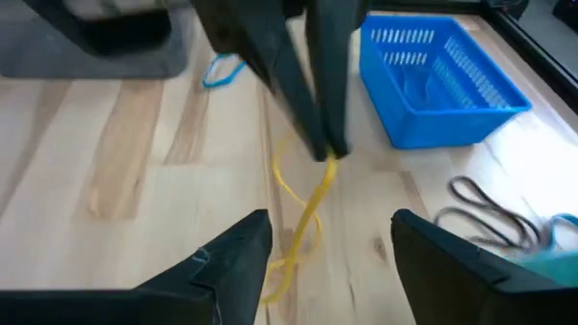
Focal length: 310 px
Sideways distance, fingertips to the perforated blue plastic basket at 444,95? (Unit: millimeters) For the perforated blue plastic basket at 444,95: 140 millimeters right.
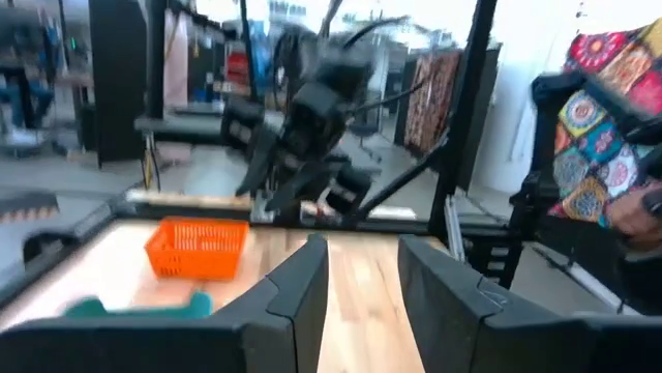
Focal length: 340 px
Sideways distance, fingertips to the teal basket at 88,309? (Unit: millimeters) For the teal basket at 88,309: 294 millimeters left.
